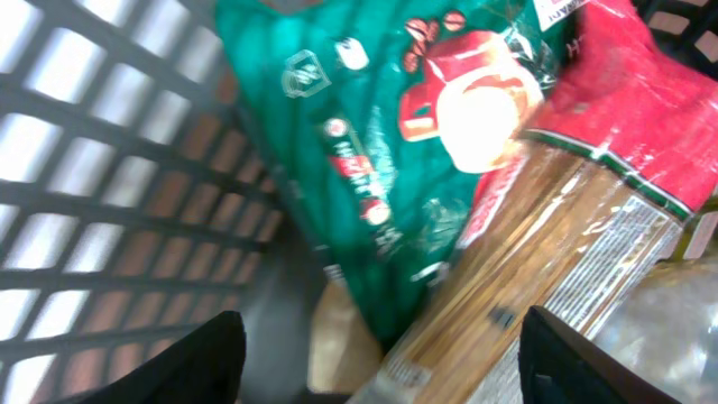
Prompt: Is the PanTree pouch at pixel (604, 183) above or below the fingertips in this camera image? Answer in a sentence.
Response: In the camera image, the PanTree pouch at pixel (604, 183) is above the fingertips.

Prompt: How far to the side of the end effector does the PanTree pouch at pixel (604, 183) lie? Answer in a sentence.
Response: The sideways correction needed to align the end effector with the PanTree pouch at pixel (604, 183) is 104mm right.

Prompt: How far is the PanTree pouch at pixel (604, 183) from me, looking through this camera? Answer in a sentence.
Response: As far as I can tell, the PanTree pouch at pixel (604, 183) is 153mm from the camera.

